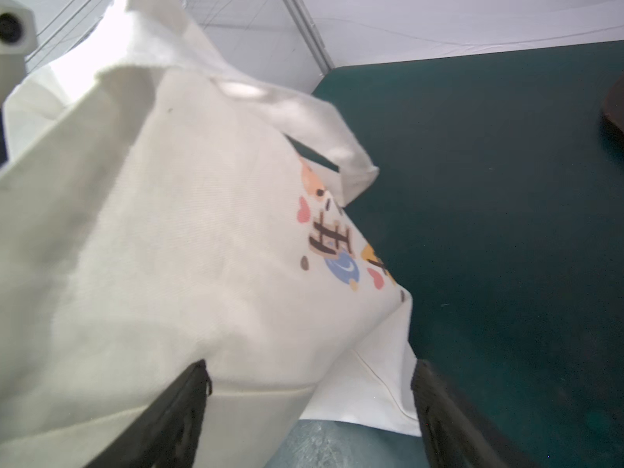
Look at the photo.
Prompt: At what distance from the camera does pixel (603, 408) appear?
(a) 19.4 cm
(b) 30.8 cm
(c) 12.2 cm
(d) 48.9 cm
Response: a

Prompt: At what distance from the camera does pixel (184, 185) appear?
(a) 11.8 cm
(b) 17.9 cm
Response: a

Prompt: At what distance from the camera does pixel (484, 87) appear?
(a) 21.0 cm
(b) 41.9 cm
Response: b

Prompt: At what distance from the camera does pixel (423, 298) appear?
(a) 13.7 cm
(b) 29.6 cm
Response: b

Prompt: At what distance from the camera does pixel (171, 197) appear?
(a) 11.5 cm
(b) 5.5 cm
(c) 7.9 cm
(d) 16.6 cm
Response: a

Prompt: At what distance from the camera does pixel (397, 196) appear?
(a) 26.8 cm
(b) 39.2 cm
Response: b

